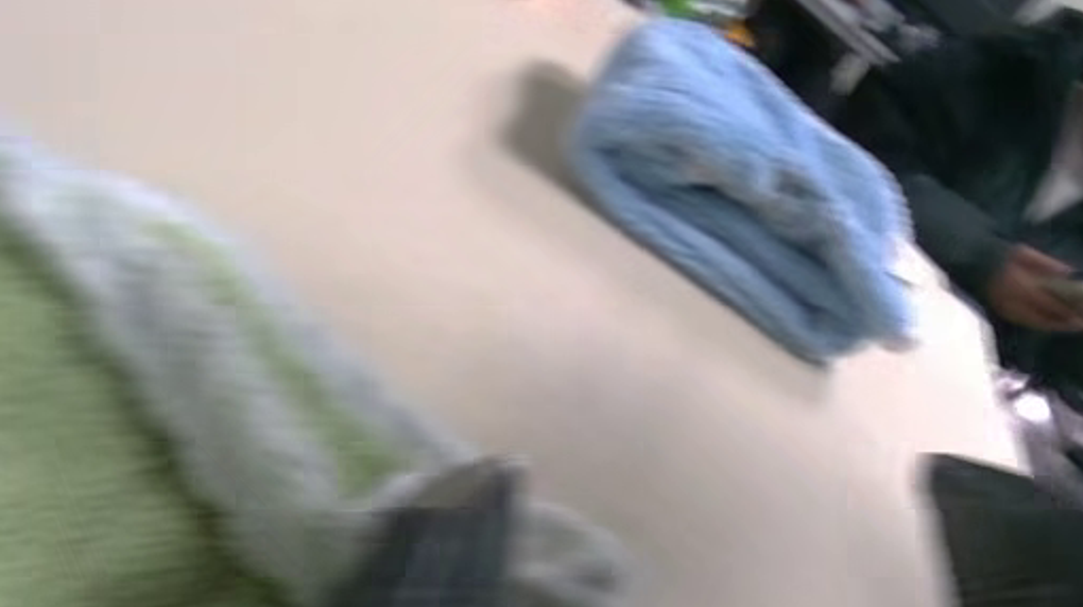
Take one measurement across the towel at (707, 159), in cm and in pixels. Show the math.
Actual size ≈ 15.0 cm
Opposite edges: (597, 80), (911, 305)
Apparent size = √((911 - 597)² + (305 - 80)²) = 386 px
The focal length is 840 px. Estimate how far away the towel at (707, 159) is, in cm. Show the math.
Distance = focal length · actual size / apparent size = 840 · 15.0 / 386 = 32.6 cm
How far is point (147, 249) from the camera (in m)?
0.123
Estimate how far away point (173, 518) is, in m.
0.111
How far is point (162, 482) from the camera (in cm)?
11.2
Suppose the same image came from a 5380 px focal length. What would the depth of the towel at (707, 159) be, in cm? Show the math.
Distance = focal length · actual size / apparent size = 5380 · 15.0 / 386 = 209.1 cm
